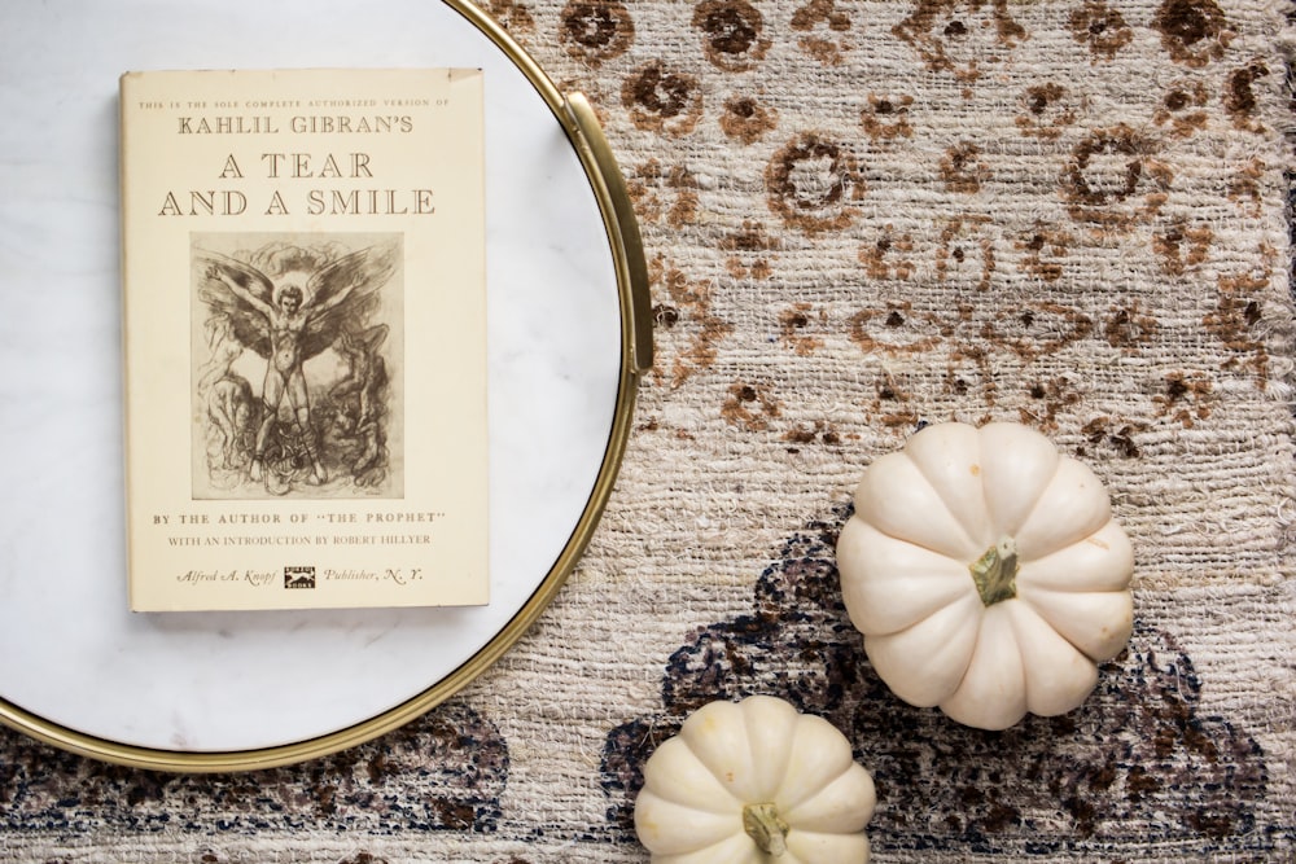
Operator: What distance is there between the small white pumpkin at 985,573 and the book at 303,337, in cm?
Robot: 28.0
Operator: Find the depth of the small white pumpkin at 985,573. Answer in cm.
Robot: 53.1
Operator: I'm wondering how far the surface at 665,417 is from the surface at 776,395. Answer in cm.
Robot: 4.7
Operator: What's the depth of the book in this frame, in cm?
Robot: 55.5
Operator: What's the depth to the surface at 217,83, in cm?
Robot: 55.1
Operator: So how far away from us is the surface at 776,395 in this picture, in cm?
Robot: 58.5
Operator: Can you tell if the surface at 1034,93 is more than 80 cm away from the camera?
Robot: no
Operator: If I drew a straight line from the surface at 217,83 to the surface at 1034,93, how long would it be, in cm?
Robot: 33.3
